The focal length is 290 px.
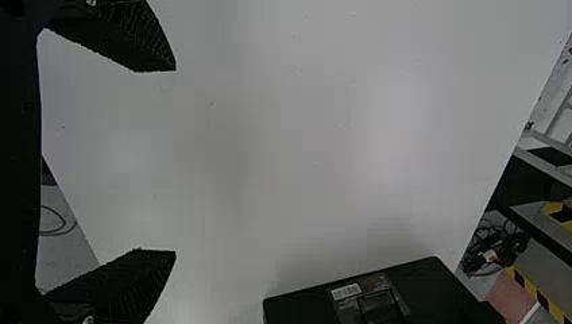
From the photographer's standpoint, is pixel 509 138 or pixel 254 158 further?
pixel 509 138

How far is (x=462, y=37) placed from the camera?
319mm

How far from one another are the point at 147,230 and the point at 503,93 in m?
0.481

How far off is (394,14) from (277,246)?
321mm

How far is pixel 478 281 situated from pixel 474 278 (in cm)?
7.9

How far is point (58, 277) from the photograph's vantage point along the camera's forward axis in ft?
4.083

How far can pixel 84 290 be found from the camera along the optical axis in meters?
0.117

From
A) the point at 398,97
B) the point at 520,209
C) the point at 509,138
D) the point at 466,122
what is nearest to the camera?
the point at 398,97

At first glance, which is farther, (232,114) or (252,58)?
(232,114)

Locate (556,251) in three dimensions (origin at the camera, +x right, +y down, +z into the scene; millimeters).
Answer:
(1181, 398, 1269)

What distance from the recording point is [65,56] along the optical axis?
9.27 inches

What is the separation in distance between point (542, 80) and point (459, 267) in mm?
2229

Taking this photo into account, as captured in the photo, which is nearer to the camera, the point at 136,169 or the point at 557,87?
the point at 136,169

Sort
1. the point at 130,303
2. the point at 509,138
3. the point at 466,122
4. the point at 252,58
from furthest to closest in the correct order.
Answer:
1. the point at 509,138
2. the point at 466,122
3. the point at 252,58
4. the point at 130,303

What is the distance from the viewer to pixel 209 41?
0.846 ft

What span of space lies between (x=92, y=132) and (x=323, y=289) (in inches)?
15.93

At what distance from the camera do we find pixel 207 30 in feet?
0.828

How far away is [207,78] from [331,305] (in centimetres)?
38.6

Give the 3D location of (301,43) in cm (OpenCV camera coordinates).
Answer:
(1.5, -11.2, 27.9)

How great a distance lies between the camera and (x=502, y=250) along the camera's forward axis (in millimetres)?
2068

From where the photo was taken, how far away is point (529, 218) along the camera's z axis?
2057 mm

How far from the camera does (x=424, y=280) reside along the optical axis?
0.493 meters

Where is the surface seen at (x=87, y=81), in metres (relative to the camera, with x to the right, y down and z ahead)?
(-0.171, -0.068, 0.249)
